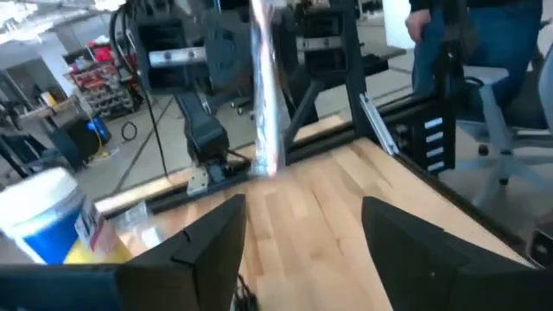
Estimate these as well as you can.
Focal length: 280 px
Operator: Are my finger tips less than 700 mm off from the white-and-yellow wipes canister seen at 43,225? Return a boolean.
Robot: true
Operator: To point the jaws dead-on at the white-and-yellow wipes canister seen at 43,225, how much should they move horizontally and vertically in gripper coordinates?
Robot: left 336 mm and down 161 mm
